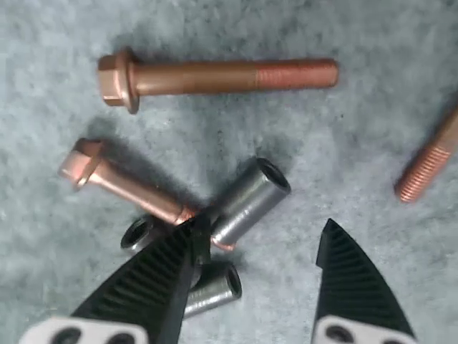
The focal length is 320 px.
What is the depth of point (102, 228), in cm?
14.2
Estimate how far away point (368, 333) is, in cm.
7.4
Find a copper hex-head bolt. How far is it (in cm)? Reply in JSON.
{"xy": [126, 79], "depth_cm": 9.4}
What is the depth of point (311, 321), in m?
0.183
